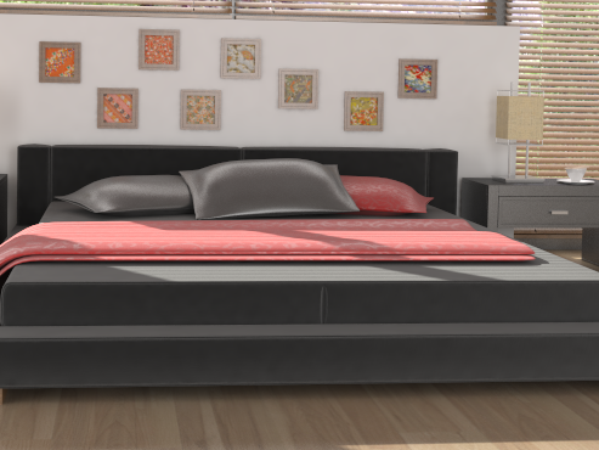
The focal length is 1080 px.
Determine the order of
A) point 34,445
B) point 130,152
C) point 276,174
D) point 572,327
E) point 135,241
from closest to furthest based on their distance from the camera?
point 34,445
point 572,327
point 135,241
point 276,174
point 130,152

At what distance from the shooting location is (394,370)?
3074mm

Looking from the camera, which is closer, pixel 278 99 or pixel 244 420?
pixel 244 420

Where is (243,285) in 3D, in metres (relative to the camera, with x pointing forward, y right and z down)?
(3.13, -0.16, 0.17)

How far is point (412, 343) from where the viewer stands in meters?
3.08

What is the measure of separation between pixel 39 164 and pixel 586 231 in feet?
9.13

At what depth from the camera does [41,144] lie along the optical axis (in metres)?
5.22

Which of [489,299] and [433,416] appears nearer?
[433,416]

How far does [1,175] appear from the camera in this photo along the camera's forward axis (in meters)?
5.06

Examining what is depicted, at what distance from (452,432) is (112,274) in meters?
1.08

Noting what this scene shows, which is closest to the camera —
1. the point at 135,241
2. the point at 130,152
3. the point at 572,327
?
the point at 572,327

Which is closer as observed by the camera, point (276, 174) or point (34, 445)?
point (34, 445)

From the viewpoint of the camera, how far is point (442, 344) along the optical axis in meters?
3.09

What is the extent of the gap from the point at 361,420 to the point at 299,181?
1905 mm

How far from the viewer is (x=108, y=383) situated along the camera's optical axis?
2.95m

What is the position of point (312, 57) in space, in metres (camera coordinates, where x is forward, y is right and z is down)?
(5.38, 0.07, -0.84)

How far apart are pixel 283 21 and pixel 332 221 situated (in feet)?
4.98

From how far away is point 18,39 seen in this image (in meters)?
5.13

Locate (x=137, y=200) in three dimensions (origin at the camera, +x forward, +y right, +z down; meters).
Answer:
(4.53, -0.68, -0.10)

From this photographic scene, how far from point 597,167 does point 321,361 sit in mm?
3436

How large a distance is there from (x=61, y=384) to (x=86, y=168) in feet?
7.53

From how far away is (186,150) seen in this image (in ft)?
16.9

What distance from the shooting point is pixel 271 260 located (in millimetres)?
3513
